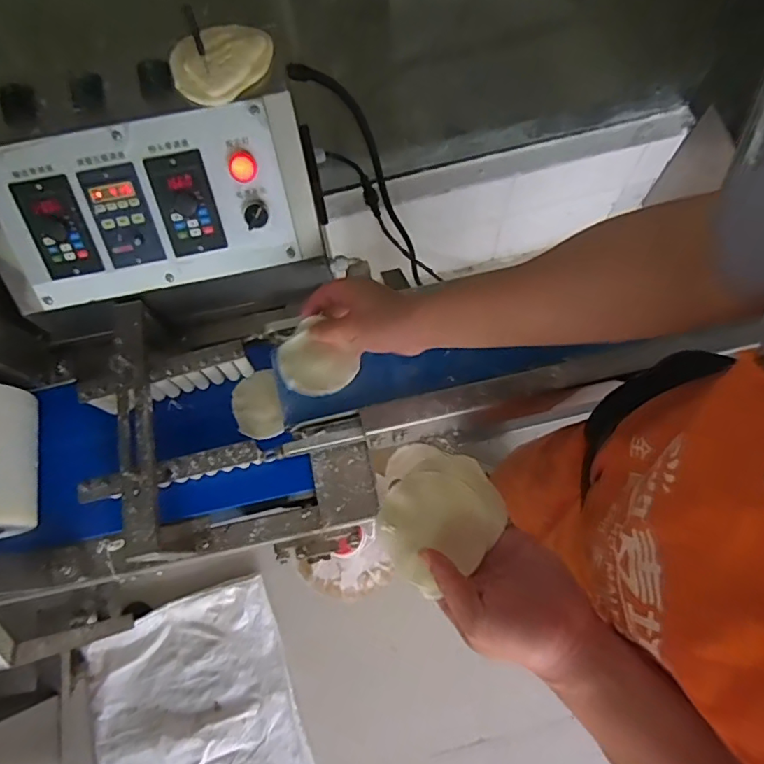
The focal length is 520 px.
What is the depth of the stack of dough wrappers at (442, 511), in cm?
41.8
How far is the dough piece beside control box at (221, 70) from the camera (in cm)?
51.3
